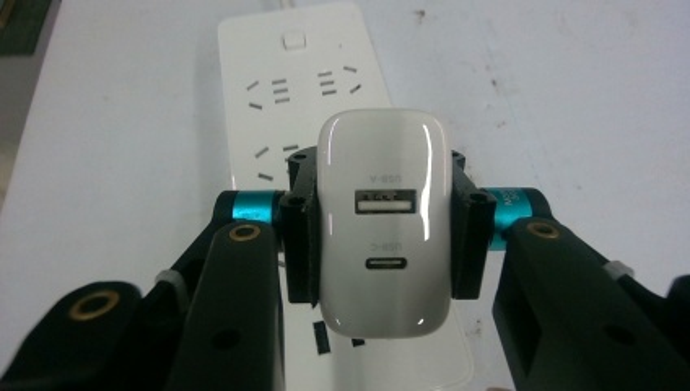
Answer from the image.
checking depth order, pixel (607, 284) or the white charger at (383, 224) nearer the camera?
Pixel (607, 284) sits closer.
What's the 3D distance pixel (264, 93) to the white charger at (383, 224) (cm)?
12.5 centimetres or so.
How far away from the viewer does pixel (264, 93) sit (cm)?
I'd say 18.8 centimetres.
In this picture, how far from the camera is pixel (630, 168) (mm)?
208 millimetres, roughly.
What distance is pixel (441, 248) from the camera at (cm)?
Estimated at 9.3 centimetres.
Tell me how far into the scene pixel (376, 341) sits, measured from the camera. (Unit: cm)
14.1 centimetres or so.
